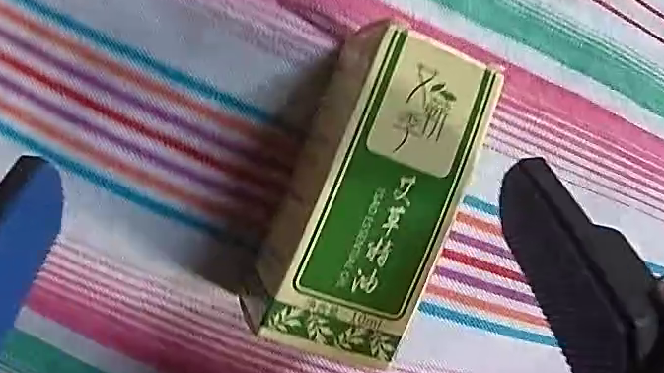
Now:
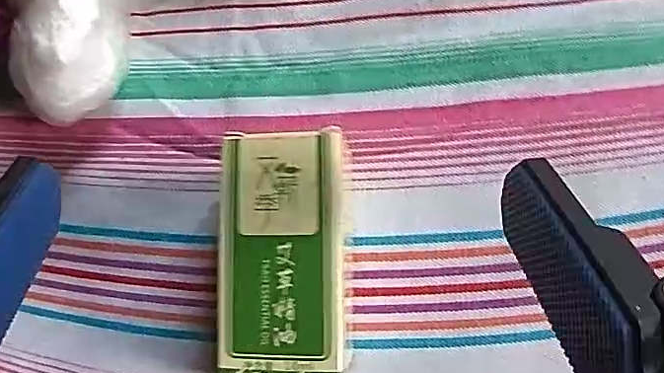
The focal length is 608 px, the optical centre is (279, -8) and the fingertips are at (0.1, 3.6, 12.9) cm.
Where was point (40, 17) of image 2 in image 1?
out of view
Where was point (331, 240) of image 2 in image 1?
[455, 192]
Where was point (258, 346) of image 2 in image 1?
[331, 286]
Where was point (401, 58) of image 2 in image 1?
[526, 10]
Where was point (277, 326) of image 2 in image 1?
[363, 268]
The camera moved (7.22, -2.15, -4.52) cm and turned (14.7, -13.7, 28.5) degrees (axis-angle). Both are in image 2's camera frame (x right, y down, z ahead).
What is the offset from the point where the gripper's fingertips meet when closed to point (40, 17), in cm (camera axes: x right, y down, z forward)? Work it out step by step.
Match in image 1: out of view, so can't triangulate
Estimated depth ≈ 18.4 cm
Right of the camera ≈ -7.6 cm
Down from the camera ≈ 0.8 cm
From the fingertips = (right, down, depth) − fingertips = (-7.6, 0.8, 18.4) − (0.1, 3.6, 12.9) = (-7.7, -2.8, 5.5) cm
Between the fingers? no
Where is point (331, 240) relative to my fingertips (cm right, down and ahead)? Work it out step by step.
Match in image 1: (455, 192)
Lens distortion: large, but it has little effect on this depth
With the camera's turn undone = (455, 192) rotated by (-14.7, 13.7, -28.5) degrees = (797, 236)
Shift in x = 797 − 331 = 466 px
Pixels from centre = 797 − 279 = 518 px
Depth = (focal length × move right − pixels from centre × move ahead) ÷ shift = (608 × 7.22 − 518 × (-4.52)) ÷ 466 = (4389.76 − (-2341.36)) ÷ 466 = 6731.12 ÷ 466 = 14.4 cm
Right of the camera ≈ 1.3 cm
Down from the camera ≈ 6.2 cm
From the fingertips = (right, down, depth) − fingertips = (1.3, 6.2, 14.4) − (0.1, 3.6, 12.9) = (1.2, 2.6, 1.5) cm
Between the fingers? no
